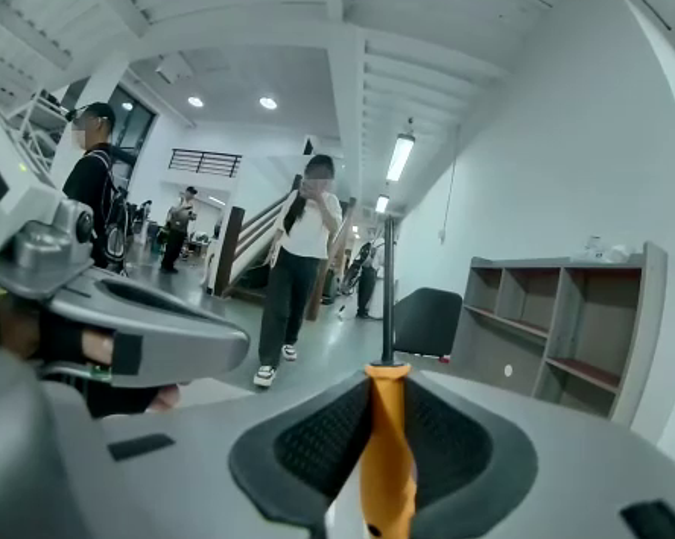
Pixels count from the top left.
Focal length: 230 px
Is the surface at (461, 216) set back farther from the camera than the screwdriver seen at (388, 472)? yes
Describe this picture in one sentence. A robot gripper with dark fingertips holds an orange-handled tool above a pale surface, while several people stand or walk in a bright white room with a staircase and an empty shelf unit.
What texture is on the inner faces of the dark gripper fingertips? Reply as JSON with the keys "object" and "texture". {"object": "gripper fingertips", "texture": "small dotted grid"}
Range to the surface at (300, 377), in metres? about 1.56 m
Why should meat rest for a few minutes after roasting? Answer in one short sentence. Resting helps the meat keep more of its juices when it is cut.
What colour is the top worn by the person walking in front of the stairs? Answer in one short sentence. The top is white.
